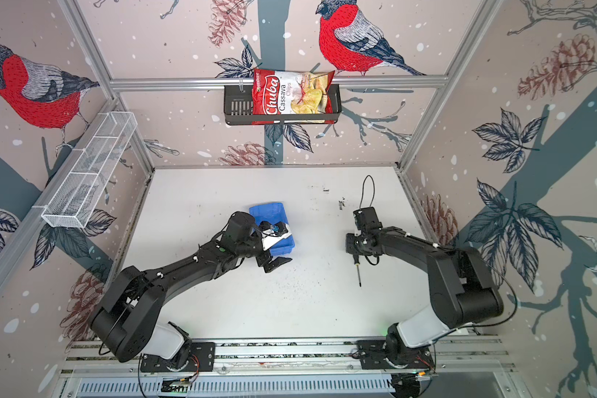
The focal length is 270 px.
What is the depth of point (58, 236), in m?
0.738
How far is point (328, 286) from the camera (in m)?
0.895
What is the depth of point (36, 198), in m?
0.657
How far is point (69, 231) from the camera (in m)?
0.781
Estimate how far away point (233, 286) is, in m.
0.892
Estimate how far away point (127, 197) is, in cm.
113.5
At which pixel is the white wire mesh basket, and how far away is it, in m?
(92, 164), 0.812 m
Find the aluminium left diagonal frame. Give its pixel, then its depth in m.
(35, 225), 0.615 m
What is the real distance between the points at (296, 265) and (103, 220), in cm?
69.8
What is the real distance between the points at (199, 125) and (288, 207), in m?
0.503
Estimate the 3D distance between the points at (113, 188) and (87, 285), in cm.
34.6
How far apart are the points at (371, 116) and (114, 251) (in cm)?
114.0
